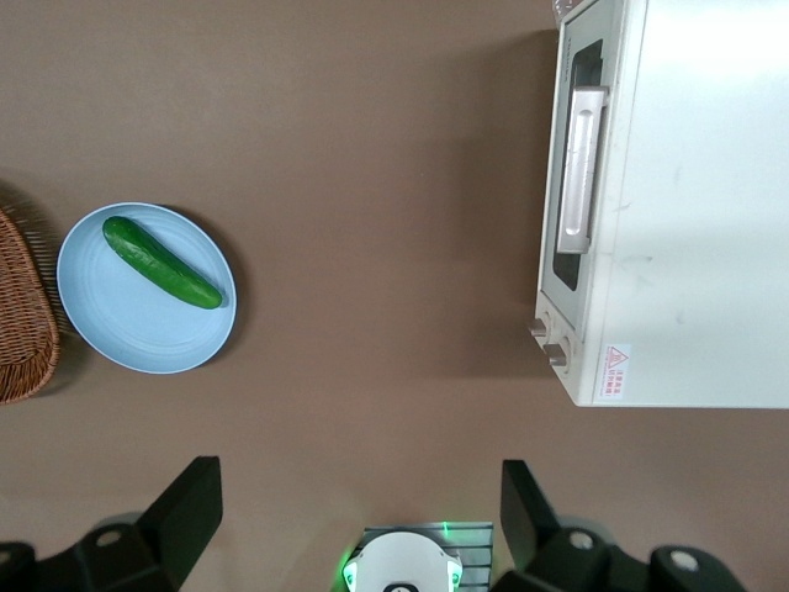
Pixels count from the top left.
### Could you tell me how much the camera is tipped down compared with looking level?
72 degrees

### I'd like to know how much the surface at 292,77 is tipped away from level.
0 degrees

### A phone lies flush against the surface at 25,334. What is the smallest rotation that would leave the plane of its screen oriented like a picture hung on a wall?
86 degrees

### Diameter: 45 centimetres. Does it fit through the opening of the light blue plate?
no

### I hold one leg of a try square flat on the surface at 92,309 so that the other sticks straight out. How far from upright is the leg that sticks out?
18 degrees

